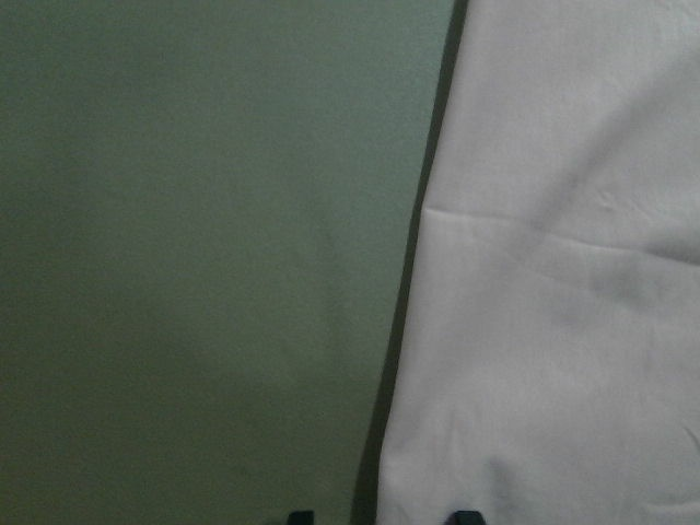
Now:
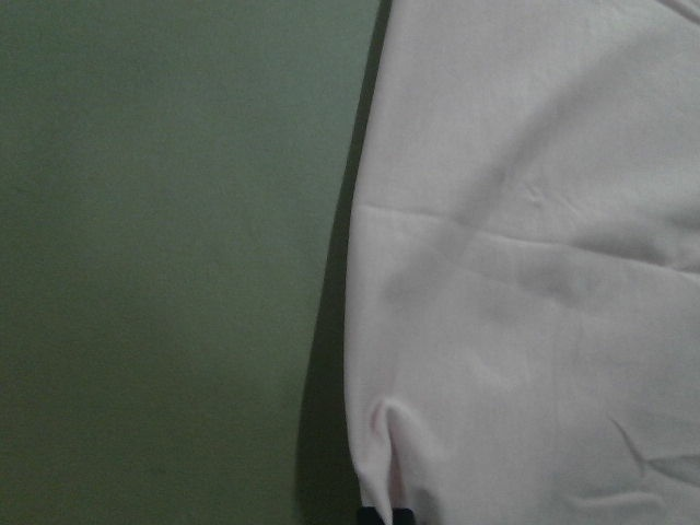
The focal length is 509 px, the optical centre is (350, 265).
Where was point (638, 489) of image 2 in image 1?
out of view
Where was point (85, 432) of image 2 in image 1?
[172, 427]
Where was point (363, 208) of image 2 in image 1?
[434, 212]
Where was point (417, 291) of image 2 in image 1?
[490, 295]
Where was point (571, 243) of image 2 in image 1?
[642, 248]
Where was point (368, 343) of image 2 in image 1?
[443, 346]
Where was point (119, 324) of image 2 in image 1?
[204, 322]
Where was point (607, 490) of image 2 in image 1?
[679, 498]
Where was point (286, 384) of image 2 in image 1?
[362, 384]
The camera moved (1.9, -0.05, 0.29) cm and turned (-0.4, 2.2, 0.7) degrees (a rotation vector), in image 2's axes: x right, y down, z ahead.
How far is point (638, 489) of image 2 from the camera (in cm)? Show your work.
Match in image 1: out of view, so can't triangulate
Depth by eye ≈ 18.5 cm
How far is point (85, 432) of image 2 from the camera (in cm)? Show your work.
Match in image 1: (172, 427)
Lens distortion: small
Without the rotation = (172, 427) rotated by (0.4, -2.2, -0.7) degrees = (152, 428)
Parallax in x = 152 − 85 = 67 px
Pixels from centre = 152 − 350 = -198 px
Depth = (focal length × move right − pixels from centre × move ahead) ÷ parallax = (509 × 1.9 − (-198) × 0.29) ÷ 67 = (967.1 − (-57.42)) ÷ 67 = 1024.52 ÷ 67 = 15.3 cm
